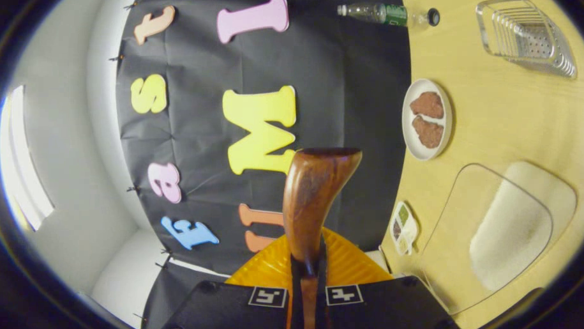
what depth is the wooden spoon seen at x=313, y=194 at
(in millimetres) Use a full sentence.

The wooden spoon seen at x=313, y=194 sits 92 mm from the camera.

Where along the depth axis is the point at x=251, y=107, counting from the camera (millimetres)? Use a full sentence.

From the viewpoint of this photo, the point at x=251, y=107 is 718 mm away.

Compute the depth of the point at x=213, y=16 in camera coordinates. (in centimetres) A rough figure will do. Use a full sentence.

Seen from the camera, the point at x=213, y=16 lies at a depth of 55 cm.

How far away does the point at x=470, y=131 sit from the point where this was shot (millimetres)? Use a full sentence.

The point at x=470, y=131 is at a depth of 258 mm.

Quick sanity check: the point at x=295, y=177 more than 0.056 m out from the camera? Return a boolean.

True

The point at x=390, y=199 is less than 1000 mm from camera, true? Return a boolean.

True

